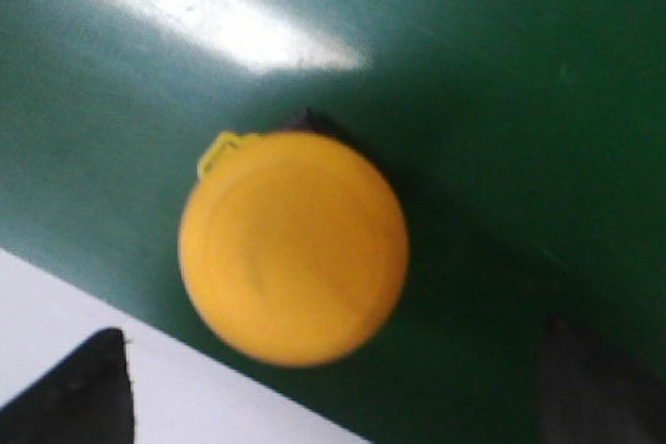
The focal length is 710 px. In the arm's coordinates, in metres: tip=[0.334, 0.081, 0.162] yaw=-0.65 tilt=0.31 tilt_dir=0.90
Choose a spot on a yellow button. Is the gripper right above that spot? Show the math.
Yellow button: at (295, 245)
Going straight down, the gripper lands at: (347, 359)
Offset right in the image ≈ -0.009 m
Offset up in the image ≈ 0.021 m
Image right, in the arm's axes = (cos(yaw), sin(yaw)) = (cos(-0.65), sin(-0.65)) = (0.796, -0.605)
Image up, in the arm's axes = (-sin(yaw), cos(yaw)) = (0.605, 0.796)
Move = offset right × image right + offset up × image up = -0.009 × (0.796, -0.605) + 0.021 × (0.605, 0.796) = (0.006, 0.022) m
New position = tip + move = (0.334, 0.081) + (0.006, 0.022) = (0.340, 0.103) m
Length of the move = √(0.006² + 0.022²) = 0.023 m
Lined up (within 0.02 m)? 0.023 ≥ 0.02, so no
